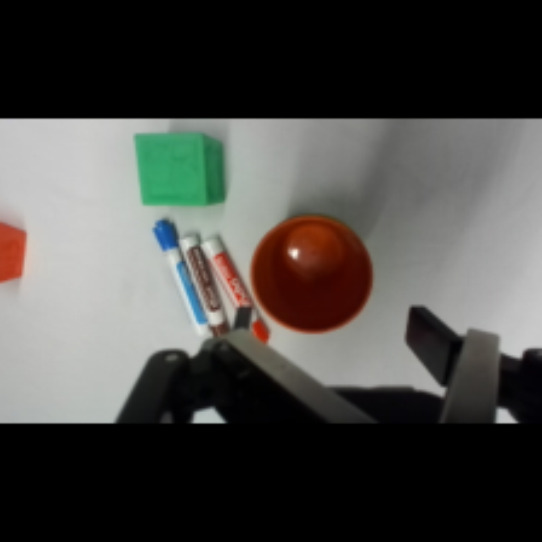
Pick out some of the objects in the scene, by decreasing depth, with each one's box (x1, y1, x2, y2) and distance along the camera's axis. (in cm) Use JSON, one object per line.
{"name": "red block", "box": [0, 223, 27, 283], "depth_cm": 30.9}
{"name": "brown marker", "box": [179, 235, 230, 336], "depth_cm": 29.2}
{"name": "blue marker", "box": [155, 220, 211, 336], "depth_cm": 28.4}
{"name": "red marker", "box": [201, 237, 269, 344], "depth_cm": 28.3}
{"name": "orange bowl", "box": [252, 215, 373, 334], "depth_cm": 28.3}
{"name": "green block", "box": [136, 133, 225, 206], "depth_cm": 23.0}

